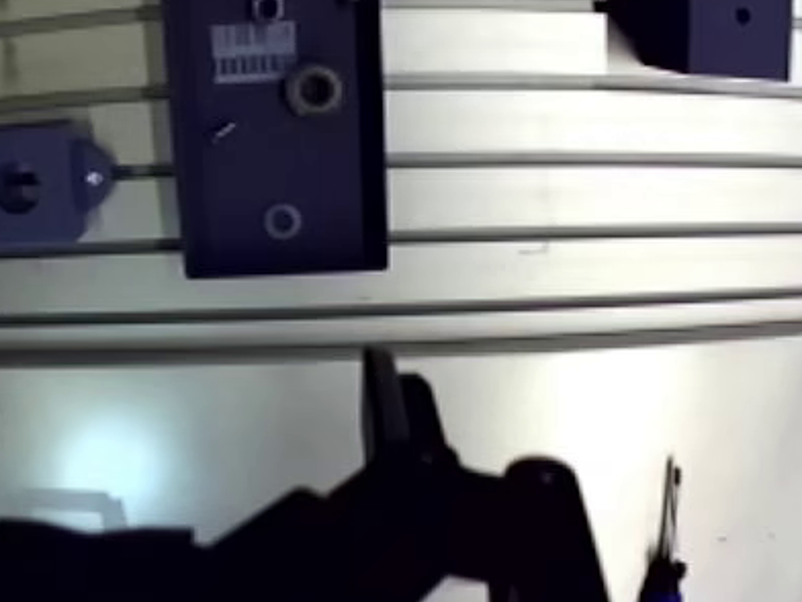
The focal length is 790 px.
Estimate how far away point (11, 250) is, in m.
0.514
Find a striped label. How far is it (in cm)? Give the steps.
Location: (252, 46)
Endpoints: (213, 55), (295, 50)
Apparent size = √((295 − 213)² + (55 − 50)²) = 82 px
True size ≈ 4.9 cm
Distance from the camera = focal length × true size ÷ apparent size = 790 × 4.9 ÷ 82 = 47.2 cm
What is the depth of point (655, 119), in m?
0.475
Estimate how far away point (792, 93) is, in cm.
46.7
